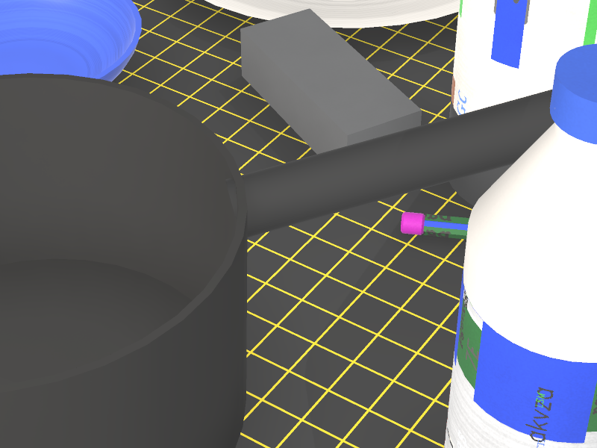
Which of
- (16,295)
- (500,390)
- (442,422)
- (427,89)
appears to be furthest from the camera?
(427,89)

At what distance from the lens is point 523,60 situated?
0.56 meters

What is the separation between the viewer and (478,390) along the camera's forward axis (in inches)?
16.39

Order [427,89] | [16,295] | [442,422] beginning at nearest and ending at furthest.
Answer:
[442,422], [16,295], [427,89]

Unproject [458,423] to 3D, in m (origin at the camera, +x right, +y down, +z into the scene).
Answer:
(0.051, 0.064, 0.438)

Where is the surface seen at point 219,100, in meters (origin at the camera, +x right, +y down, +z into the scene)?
(-0.040, -0.062, 0.682)

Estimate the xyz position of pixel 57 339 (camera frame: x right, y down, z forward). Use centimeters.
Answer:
(-9.7, 4.6, 54.6)

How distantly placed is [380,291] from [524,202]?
198 mm

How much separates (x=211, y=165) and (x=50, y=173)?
8.6 centimetres

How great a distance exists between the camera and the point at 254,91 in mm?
688

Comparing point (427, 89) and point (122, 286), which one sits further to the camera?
point (427, 89)

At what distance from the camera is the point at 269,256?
1.938ft

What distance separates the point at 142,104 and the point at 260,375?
11.6 centimetres

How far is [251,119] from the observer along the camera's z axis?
26.36 inches

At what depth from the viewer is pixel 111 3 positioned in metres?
0.71

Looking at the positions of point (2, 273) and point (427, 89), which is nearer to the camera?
point (2, 273)

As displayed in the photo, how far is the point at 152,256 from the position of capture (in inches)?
22.31

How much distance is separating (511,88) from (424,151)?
0.11 meters

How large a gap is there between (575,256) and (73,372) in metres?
0.15

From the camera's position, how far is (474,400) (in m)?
0.42

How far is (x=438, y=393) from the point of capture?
1.736ft

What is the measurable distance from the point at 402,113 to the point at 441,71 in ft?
0.28

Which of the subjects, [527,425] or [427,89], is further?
[427,89]
